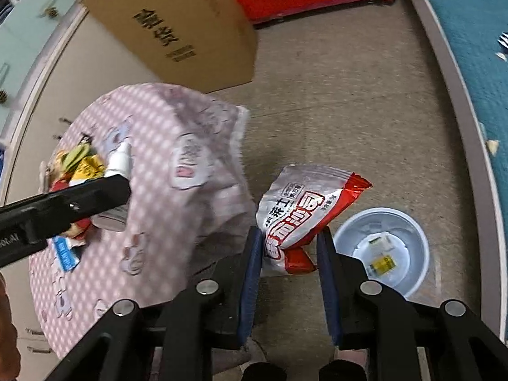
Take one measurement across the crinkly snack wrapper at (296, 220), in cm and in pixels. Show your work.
Physical size: about 4.9 cm
Endpoints: (270, 260), (333, 167)
Size in pixels = sqrt((333 - 270)^2 + (260 - 167)^2) = 112 px
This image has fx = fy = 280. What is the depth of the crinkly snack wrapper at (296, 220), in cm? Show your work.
Distance = focal length * physical size / size in pixels = 280 * 4.9 / 112 = 12.2 cm
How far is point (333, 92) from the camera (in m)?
1.139
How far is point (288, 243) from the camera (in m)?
0.114
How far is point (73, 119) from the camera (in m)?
0.809
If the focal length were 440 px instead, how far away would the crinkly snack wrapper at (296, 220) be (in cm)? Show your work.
Distance = focal length * physical size / size in pixels = 440 * 4.9 / 112 = 19.2 cm
